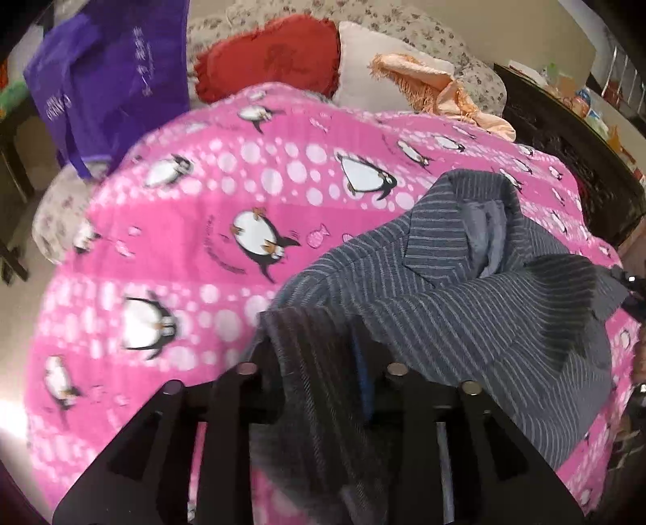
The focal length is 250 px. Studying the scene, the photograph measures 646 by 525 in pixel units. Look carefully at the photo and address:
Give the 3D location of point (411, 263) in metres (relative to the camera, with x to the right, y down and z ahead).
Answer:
(0.070, -0.001, 0.184)

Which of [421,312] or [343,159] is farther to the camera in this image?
[343,159]

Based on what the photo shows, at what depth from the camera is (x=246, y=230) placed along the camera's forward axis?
0.617 feet

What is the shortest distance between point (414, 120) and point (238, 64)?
0.470 meters

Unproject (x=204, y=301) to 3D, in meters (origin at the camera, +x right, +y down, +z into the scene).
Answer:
(-0.081, 0.026, 0.159)

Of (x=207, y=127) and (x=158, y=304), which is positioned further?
(x=207, y=127)

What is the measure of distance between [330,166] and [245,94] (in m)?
0.238

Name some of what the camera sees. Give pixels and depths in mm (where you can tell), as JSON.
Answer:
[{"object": "pink penguin-print blanket", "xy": [202, 226], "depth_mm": 181}, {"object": "red cushion", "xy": [271, 57], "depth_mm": 470}, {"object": "orange fringed cloth", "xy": [436, 85], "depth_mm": 476}, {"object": "purple bag", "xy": [105, 81]}, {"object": "grey pinstriped jacket", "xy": [464, 307]}]

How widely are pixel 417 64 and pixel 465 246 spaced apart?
1.884 ft

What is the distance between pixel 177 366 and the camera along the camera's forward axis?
0.135 metres

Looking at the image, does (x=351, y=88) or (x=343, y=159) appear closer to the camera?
(x=343, y=159)

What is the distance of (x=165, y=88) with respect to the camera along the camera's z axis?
0.299 m

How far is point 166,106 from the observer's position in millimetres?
322

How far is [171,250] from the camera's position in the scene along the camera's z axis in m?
0.169

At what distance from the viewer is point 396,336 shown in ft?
0.478

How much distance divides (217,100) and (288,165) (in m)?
0.512

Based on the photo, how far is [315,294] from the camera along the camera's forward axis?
0.150 metres

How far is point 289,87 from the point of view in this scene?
0.332 metres
